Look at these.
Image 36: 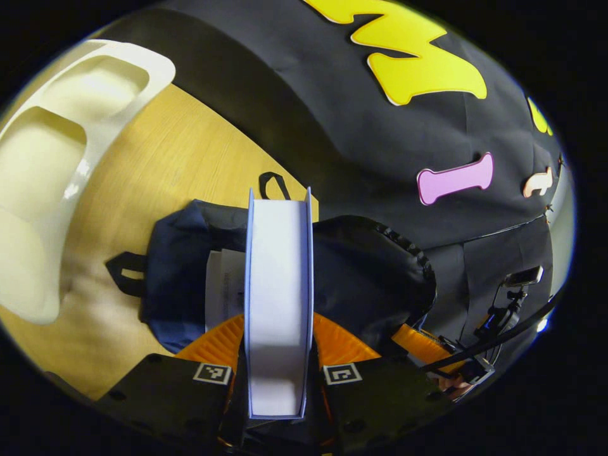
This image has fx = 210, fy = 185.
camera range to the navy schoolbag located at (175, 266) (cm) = 22
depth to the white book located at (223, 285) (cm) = 26
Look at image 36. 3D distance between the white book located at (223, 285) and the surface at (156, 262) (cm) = 10
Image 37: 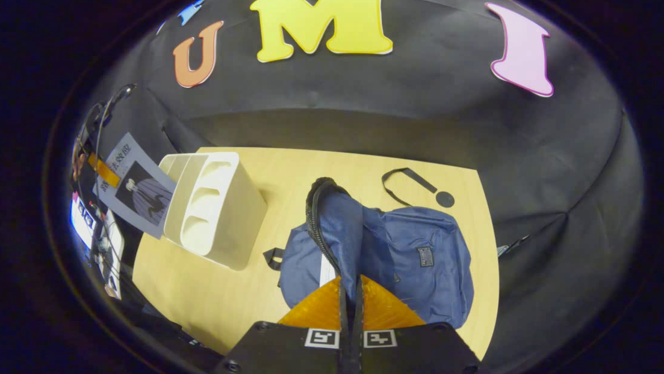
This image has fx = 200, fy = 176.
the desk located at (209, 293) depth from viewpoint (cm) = 37
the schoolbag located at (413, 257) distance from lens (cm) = 34
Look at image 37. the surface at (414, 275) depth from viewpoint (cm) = 32
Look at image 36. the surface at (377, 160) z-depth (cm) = 45
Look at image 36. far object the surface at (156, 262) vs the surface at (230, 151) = surface at (230, 151)
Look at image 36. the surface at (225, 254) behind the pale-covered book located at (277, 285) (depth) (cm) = 17
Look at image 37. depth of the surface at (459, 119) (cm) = 41
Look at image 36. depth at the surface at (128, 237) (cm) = 19
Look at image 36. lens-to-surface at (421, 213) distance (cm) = 61
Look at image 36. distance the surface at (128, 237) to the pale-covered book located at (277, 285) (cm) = 23
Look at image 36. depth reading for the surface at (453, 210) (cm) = 53
